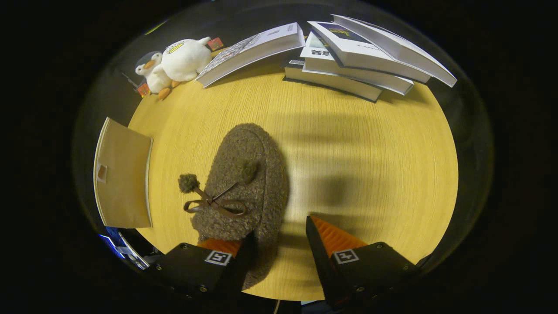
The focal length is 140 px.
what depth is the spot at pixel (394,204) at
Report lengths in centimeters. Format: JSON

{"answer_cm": 14.4}

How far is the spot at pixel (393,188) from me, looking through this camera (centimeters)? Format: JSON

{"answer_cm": 15.0}

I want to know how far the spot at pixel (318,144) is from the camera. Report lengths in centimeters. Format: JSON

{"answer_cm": 18.1}

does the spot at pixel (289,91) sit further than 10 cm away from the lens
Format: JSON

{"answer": true}

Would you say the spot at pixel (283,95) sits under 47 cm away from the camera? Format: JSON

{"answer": true}

